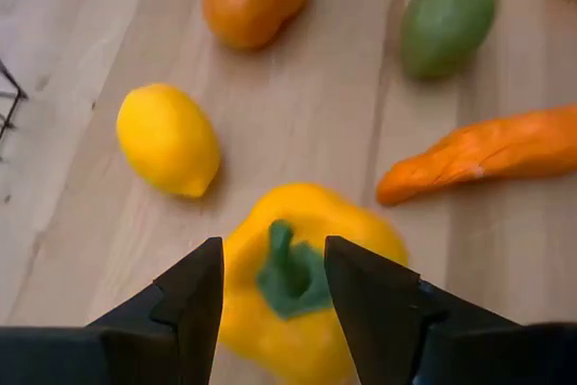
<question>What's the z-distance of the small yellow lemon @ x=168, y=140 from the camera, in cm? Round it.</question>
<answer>About 17 centimetres</answer>
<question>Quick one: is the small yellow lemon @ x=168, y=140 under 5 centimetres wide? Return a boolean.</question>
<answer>False</answer>
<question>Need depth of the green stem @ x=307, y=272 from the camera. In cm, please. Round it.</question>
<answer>About 12 centimetres</answer>
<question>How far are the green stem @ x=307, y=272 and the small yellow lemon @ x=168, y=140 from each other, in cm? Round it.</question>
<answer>About 10 centimetres</answer>
